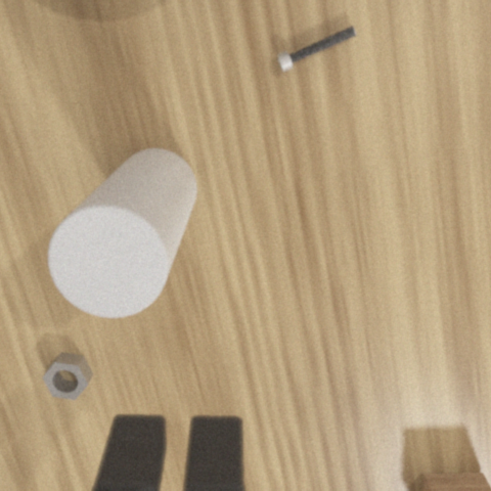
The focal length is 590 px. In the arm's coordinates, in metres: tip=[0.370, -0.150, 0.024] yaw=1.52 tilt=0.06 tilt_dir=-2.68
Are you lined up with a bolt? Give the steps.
Bolt: at (314, 47)
Where the gripper would land: (214, 247)
Offset right in the picture ≈ 0.033 m
Offset up in the picture ≈ 0.073 m
Picture right, in the arm's axes = (cos(yaw), sin(yaw)) = (cos(1.52), sin(1.52)) = (0.051, 0.999)
Picture up, in the arm's axes = (-sin(yaw), cos(yaw)) = (-0.999, 0.051)
Move = offset right * picture right + offset up * picture up = 0.033 * (0.051, 0.999) + 0.073 * (-0.999, 0.051) = (-0.071, 0.037) m
New position = tip + move = (0.370, -0.150) + (-0.071, 0.037) = (0.299, -0.113) m
Distance to move = sqrt((-0.071)^2 + 0.037^2) = 0.080 m
Lined up (within 0.02 m)? 0.080 >= 0.02, so no
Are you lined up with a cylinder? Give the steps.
Cylinder: at (124, 235)
Where the gripper would land: (214, 247)
Offset right in the picture ≈ -0.017 m
Offset up in the picture ≈ 0.030 m
Picture right, in the arm's axes = (cos(yaw), sin(yaw)) = (cos(1.52), sin(1.52)) = (0.051, 0.999)
Picture up, in the arm's axes = (-sin(yaw), cos(yaw)) = (-0.999, 0.051)
Move = offset right * picture right + offset up * picture up = -0.017 * (0.051, 0.999) + 0.030 * (-0.999, 0.051) = (-0.031, -0.015) m
New position = tip + move = (0.370, -0.150) + (-0.031, -0.015) = (0.339, -0.165) m
Distance to move = sqrt((-0.031)^2 + (-0.015)^2) = 0.034 m
Lined up (within 0.02 m)? 0.034 >= 0.02, so no
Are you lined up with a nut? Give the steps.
Nut: at (63, 385)
Where the gripper would land: (214, 247)
Offset right in the picture ≈ -0.061 m
Offset up in the picture ≈ -0.060 m
Picture right, in the arm's axes = (cos(yaw), sin(yaw)) = (cos(1.52), sin(1.52)) = (0.051, 0.999)
Picture up, in the arm's axes = (-sin(yaw), cos(yaw)) = (-0.999, 0.051)
Move = offset right * picture right + offset up * picture up = -0.061 * (0.051, 0.999) + (-0.060) * (-0.999, 0.051) = (0.057, -0.064) m
New position = tip + move = (0.370, -0.150) + (0.057, -0.064) = (0.427, -0.214) m
Distance to move = sqrt(0.057^2 + (-0.064)^2) = 0.086 m
Lined up (within 0.02 m)? 0.086 >= 0.02, so no
